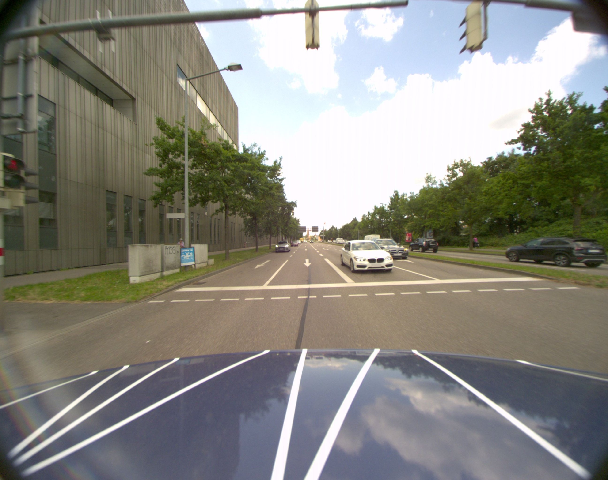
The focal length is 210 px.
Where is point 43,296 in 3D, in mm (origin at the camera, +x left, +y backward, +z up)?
(7670, -6255, -1586)

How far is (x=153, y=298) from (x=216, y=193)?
9.37 meters

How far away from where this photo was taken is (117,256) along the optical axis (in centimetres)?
1434

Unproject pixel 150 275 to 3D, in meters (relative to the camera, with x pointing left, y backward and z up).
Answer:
(5.73, -7.88, -1.23)

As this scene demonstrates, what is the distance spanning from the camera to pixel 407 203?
35.0 metres

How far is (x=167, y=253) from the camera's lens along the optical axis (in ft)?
29.3

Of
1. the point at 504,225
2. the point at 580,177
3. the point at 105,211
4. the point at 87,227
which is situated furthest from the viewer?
the point at 504,225

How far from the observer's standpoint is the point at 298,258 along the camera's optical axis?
18666mm

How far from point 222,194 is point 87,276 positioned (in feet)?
27.4

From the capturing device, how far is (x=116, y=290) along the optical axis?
7132 mm

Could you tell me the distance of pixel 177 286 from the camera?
759cm

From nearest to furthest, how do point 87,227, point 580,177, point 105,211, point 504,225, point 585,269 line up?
point 585,269, point 87,227, point 105,211, point 580,177, point 504,225

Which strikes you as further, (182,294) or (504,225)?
(504,225)

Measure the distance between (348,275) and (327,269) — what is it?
249cm

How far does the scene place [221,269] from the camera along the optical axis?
1197cm

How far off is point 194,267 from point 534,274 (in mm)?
13906

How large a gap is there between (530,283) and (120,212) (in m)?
21.6

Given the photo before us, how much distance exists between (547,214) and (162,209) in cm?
4496

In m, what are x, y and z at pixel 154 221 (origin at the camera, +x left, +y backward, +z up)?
(12.64, -17.89, 1.77)

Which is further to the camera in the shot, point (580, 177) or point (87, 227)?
point (580, 177)

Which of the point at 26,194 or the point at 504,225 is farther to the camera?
the point at 504,225

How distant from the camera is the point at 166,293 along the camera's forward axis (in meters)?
6.95

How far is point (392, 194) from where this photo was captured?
4599 centimetres
